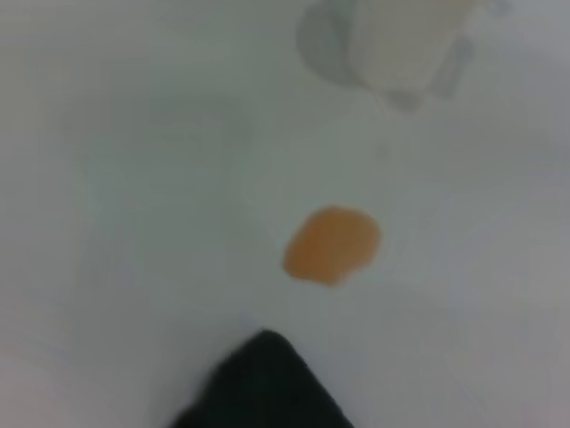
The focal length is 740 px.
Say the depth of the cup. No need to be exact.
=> About 36 centimeters
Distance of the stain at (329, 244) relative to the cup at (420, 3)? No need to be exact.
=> About 13 centimeters
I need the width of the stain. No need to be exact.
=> About 4 centimeters
